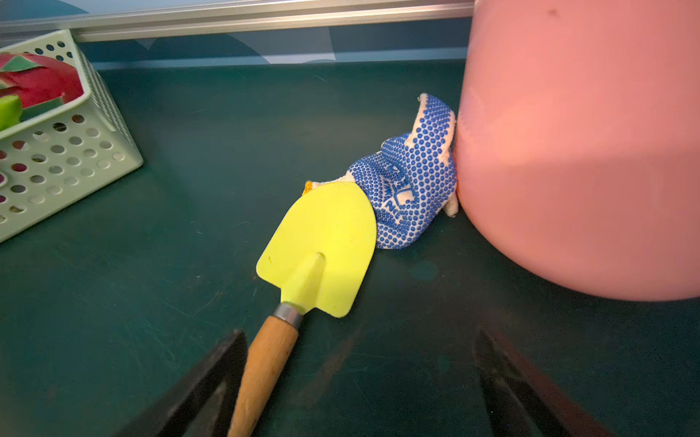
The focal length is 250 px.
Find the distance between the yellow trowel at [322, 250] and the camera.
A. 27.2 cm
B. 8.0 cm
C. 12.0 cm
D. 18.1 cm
D
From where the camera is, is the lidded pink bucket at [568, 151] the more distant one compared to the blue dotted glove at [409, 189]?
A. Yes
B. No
B
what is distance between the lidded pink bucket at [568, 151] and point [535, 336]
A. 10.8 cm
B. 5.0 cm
A
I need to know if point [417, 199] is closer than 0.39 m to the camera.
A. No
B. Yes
B
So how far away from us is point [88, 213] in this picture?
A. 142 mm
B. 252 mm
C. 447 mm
B
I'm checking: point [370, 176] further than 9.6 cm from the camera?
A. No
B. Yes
B
